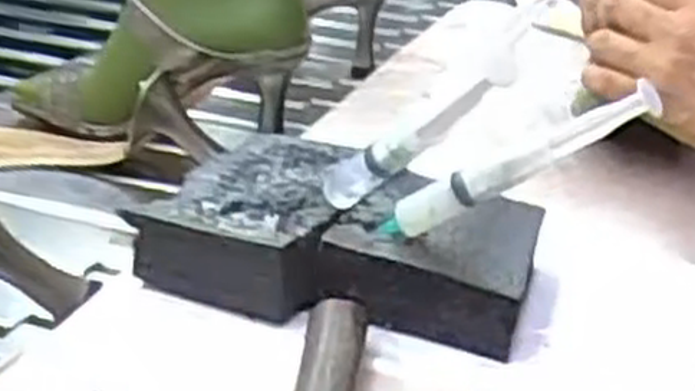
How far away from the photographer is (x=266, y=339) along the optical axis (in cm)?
46.9

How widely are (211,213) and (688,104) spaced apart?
0.937 feet

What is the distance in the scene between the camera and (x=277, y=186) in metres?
0.532

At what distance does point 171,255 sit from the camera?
1.578 feet

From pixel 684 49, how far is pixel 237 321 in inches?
12.15

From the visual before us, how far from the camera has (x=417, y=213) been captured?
18.67 inches

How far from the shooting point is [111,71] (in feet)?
2.468

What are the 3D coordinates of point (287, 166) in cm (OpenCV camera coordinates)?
(-2.9, -1.5, 55.6)

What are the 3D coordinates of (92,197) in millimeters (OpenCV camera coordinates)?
(-160, 1, 710)

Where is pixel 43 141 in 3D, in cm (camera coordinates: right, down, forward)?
(-20.8, -3.8, 77.4)

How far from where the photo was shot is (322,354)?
1.369 feet

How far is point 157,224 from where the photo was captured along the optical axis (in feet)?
1.584

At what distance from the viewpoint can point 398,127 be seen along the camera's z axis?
70.7cm

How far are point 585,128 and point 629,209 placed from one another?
197mm

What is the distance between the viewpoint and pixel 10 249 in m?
0.544
